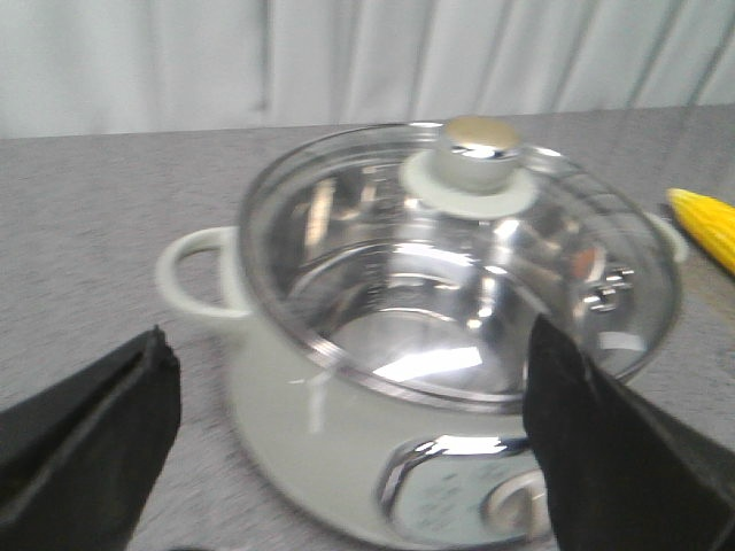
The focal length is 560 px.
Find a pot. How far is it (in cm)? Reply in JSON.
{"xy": [396, 255], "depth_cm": 41.2}
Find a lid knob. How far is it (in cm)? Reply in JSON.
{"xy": [478, 148], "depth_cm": 26.6}
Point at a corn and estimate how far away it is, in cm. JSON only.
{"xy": [705, 217], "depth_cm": 55.6}
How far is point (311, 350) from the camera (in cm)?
23.5
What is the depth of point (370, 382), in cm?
22.5
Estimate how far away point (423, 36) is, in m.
0.67
